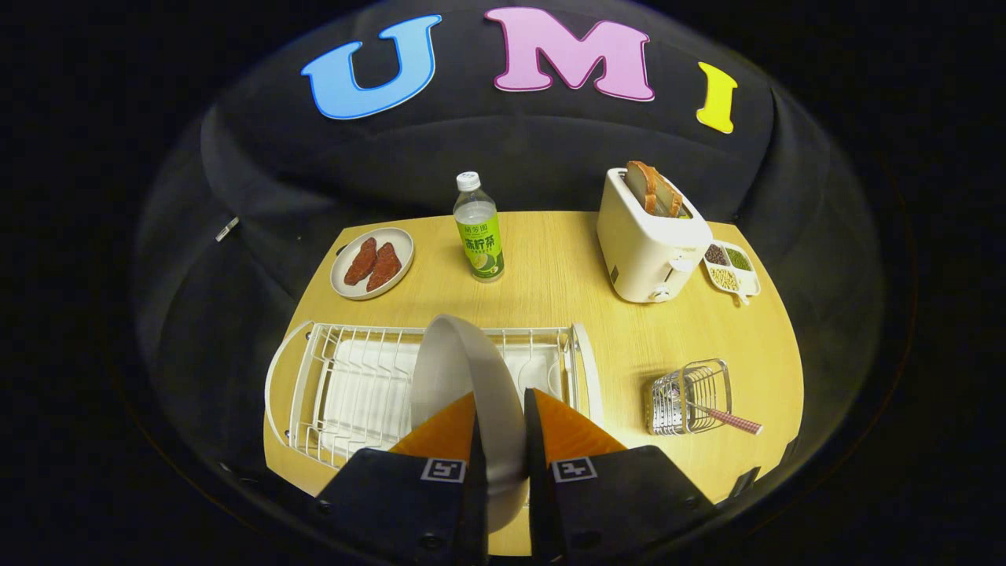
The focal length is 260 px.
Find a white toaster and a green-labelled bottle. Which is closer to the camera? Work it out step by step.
White toaster: at (652, 243), depth: about 28.7 cm
Green-labelled bottle: at (477, 227), depth: about 34.6 cm
Compare the depths: 28.7 < 34.6
Answer: white toaster
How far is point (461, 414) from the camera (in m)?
0.11
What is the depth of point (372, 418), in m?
0.29
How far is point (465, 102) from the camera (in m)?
0.37
